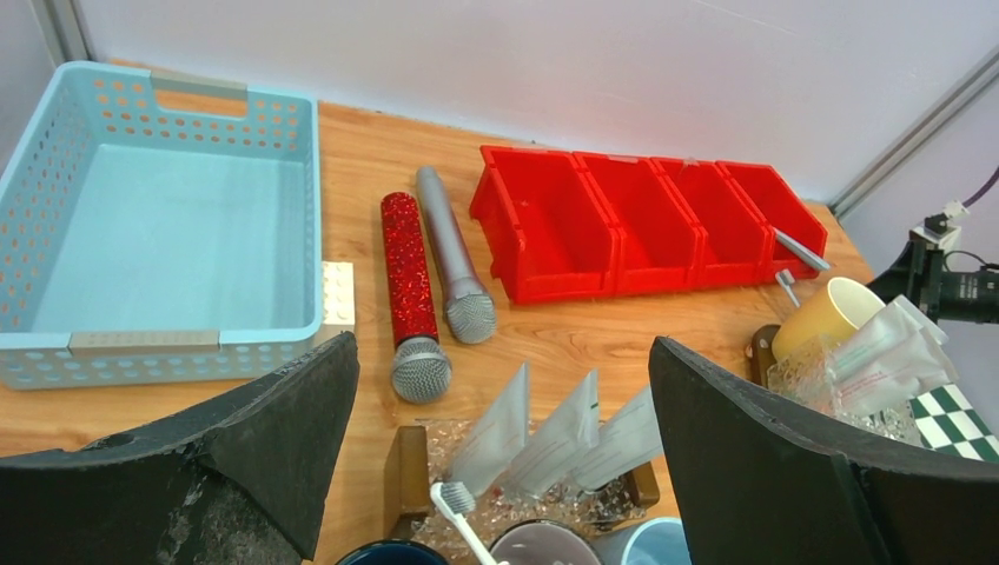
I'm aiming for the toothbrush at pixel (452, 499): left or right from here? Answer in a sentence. To center on the toothbrush at pixel (452, 499), the arm must translate left.
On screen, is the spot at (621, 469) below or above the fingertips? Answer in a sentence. The spot at (621, 469) appears below the fingertips in the image.
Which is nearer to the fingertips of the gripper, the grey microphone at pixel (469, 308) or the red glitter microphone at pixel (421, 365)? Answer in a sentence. Between the red glitter microphone at pixel (421, 365) and the grey microphone at pixel (469, 308), the end-of-arm tool is nearest to the red glitter microphone.
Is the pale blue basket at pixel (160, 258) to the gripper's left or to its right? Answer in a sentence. Aligning the TCP with the pale blue basket requires a shift to the left.
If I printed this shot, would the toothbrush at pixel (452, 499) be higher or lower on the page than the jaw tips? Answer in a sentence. The toothbrush at pixel (452, 499) is lower in the shot.
